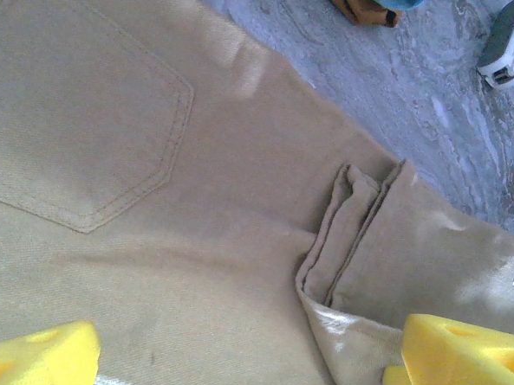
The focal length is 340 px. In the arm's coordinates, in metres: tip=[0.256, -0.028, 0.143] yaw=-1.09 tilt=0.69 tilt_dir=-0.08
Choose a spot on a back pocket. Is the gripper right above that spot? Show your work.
Back pocket: pixel (82, 130)
Spot straight below the gripper: (165, 290)
Gap right in the picture: about -0.050 m
Gap up in the picture: about 0.092 m
Picture right, in the arm's axes = (cos(yaw), sin(yaw)) = (cos(-1.09), sin(-1.09)) = (0.462, -0.887)
Picture up, in the arm's axes = (-sin(yaw), cos(yaw)) = (0.887, 0.462)
Move = gap right * picture right + gap up * picture up = -0.050 * (0.462, -0.887) + 0.092 * (0.887, 0.462) = (0.059, 0.087) m
New position = tip + move = (0.256, -0.028) + (0.059, 0.087) = (0.315, 0.059) m
Length of the move = sqrt(0.059^2 + 0.087^2) = 0.105 m
Lined up (within 0.02 m)? 0.105 >= 0.02, so no
